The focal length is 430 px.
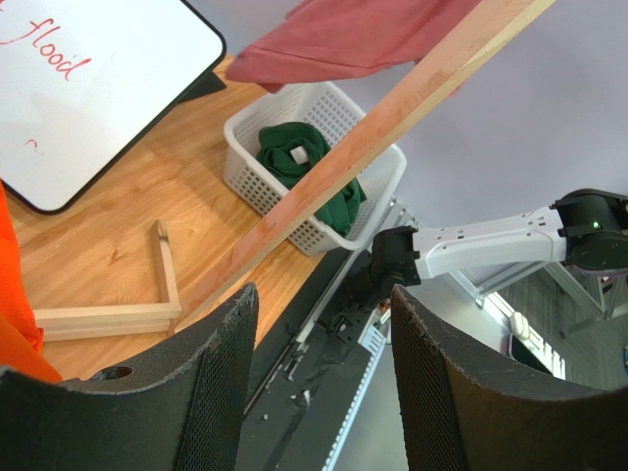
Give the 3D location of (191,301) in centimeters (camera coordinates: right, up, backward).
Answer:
(-13.2, -7.1, -46.0)

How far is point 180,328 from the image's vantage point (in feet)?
1.60

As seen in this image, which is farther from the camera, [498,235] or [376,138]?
[498,235]

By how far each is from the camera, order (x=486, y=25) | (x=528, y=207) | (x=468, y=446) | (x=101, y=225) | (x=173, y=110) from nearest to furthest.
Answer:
(x=468, y=446) < (x=486, y=25) < (x=101, y=225) < (x=173, y=110) < (x=528, y=207)

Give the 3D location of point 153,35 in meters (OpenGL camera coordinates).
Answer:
(-0.191, 0.238, -0.510)

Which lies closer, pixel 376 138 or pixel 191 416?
pixel 191 416

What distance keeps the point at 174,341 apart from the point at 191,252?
1.651ft

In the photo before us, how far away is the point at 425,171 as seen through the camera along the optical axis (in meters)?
0.89

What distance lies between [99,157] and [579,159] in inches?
30.23

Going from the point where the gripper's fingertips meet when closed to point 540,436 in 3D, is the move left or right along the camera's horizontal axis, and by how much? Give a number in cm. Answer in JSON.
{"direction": "right", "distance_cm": 2.3}

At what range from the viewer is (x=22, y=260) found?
17.97 inches

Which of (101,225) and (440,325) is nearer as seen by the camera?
(440,325)

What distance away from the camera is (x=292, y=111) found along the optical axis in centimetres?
82.1

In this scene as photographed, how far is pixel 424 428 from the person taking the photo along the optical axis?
0.09 metres

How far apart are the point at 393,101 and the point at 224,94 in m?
0.61

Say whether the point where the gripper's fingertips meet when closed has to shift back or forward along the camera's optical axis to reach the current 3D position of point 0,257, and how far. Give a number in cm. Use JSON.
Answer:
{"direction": "forward", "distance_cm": 21.7}

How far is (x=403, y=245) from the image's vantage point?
0.61 metres

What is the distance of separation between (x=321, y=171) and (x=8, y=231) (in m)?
0.28

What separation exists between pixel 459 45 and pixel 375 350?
0.53 meters

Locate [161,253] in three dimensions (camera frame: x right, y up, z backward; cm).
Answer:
(-18.8, -2.2, -52.9)

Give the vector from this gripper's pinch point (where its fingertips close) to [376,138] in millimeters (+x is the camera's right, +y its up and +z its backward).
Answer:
(36, 82, -119)

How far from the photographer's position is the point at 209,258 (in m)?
0.59

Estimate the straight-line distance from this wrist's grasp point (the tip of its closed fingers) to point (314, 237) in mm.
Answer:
491

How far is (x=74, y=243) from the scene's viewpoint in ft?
1.63

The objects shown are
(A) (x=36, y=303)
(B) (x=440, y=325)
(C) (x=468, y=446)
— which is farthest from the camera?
(A) (x=36, y=303)

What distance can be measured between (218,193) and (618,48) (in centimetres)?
65.9

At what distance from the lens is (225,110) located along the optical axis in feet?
2.55
